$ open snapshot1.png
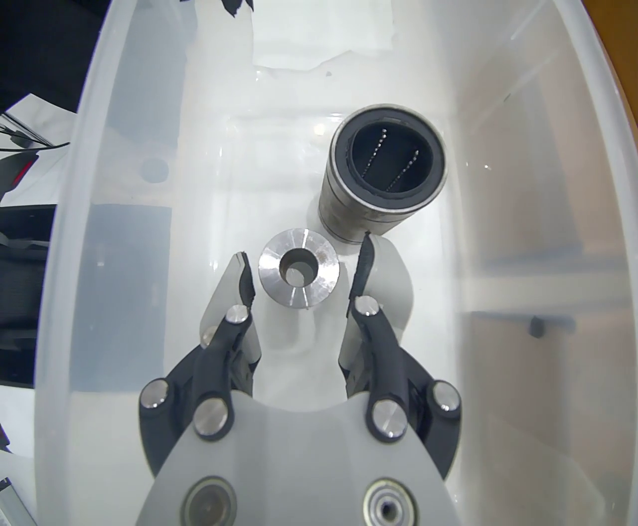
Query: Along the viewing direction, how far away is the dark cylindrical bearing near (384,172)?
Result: 12.6 cm
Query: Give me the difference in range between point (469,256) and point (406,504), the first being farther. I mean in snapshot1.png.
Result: 11.2 cm
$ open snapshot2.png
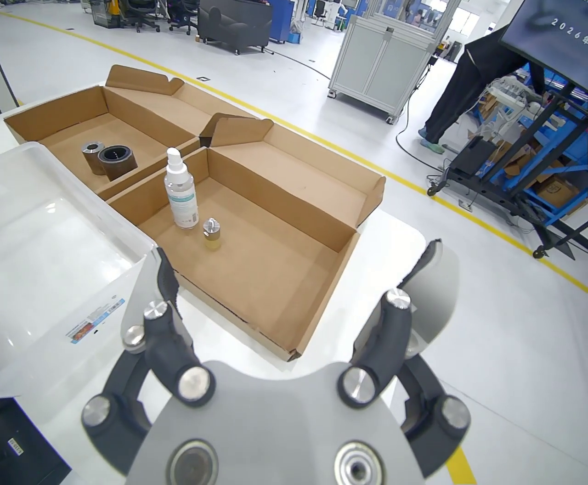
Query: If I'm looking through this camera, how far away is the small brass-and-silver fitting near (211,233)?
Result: 33.3 cm
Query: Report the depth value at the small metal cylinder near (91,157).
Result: 37.8 cm
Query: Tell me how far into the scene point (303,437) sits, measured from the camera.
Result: 4.8 cm
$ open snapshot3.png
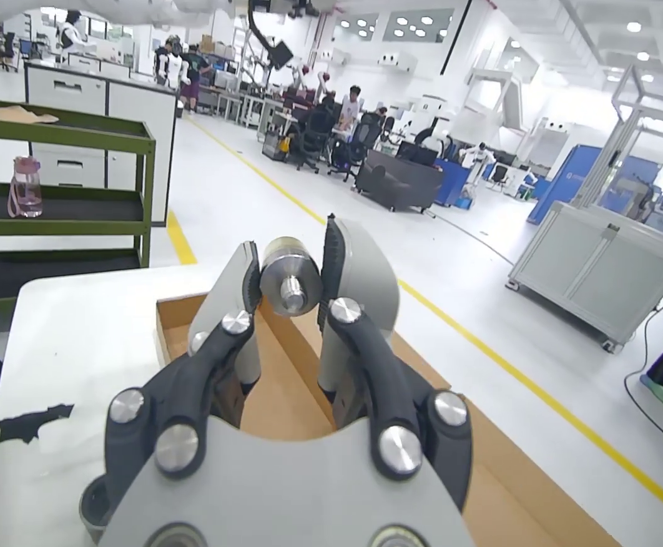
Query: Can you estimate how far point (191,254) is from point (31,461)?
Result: 160.1 cm
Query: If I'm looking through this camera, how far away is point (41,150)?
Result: 134.8 cm
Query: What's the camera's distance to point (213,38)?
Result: 460.0 cm
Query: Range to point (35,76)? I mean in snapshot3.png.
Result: 104.1 cm
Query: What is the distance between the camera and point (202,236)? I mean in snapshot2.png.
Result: 37.3 cm
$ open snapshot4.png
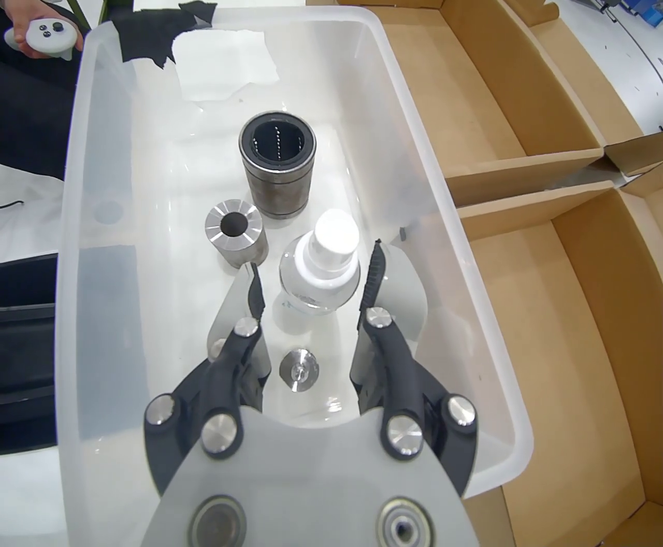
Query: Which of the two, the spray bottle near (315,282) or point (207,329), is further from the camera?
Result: point (207,329)
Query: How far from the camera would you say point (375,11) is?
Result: 31.1 cm
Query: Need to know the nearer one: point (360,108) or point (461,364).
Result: point (461,364)
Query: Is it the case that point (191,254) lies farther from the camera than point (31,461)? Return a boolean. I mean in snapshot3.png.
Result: true
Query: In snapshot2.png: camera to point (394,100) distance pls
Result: 226.0 cm
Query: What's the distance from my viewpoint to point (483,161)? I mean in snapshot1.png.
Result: 14.3 cm
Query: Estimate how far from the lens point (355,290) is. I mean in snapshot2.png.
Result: 37.2 cm
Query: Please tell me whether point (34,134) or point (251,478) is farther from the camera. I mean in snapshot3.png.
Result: point (34,134)
